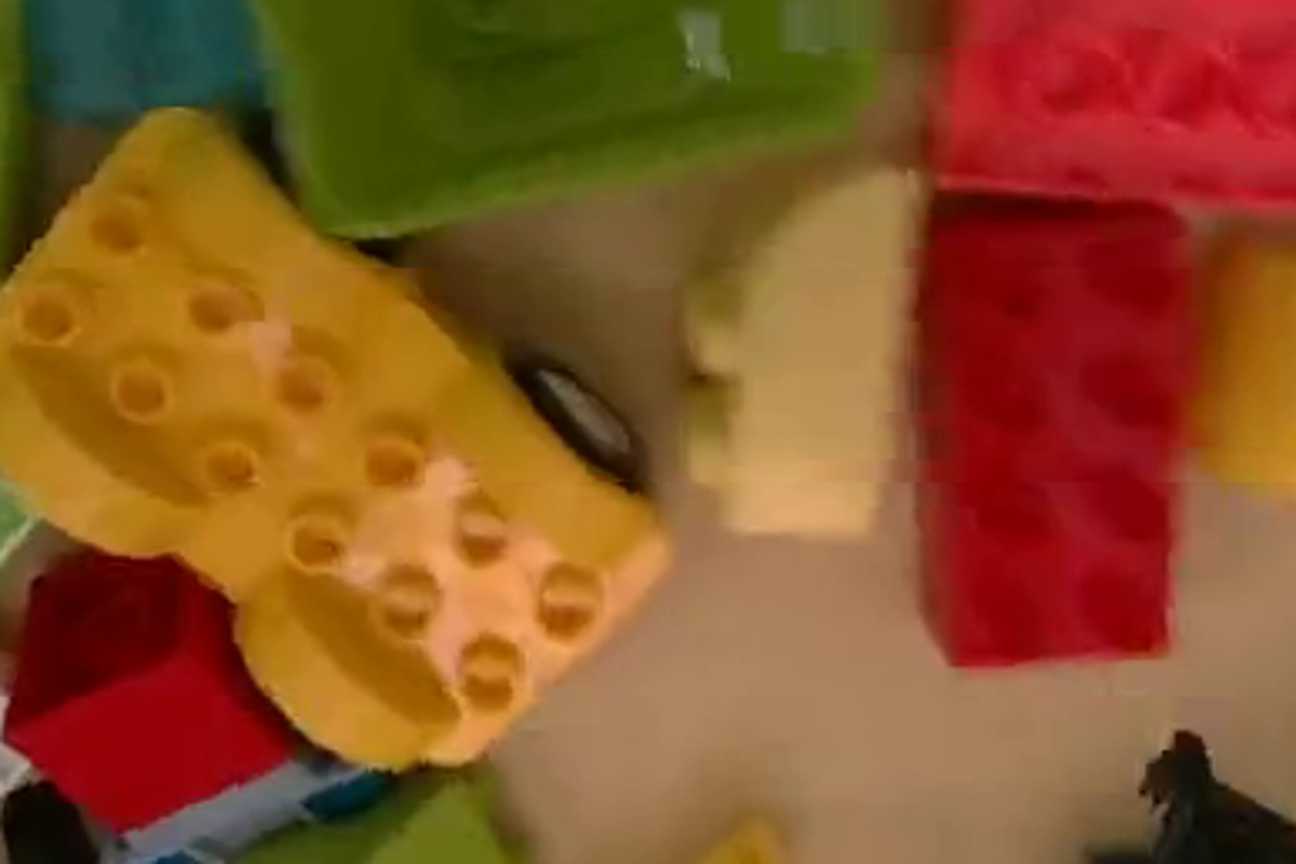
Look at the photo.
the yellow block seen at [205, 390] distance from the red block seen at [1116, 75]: 0.13 m
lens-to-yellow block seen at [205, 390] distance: 0.18 m
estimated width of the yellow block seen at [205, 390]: 0.05 m
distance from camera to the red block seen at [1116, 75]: 0.17 m
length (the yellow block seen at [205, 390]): 0.09 m
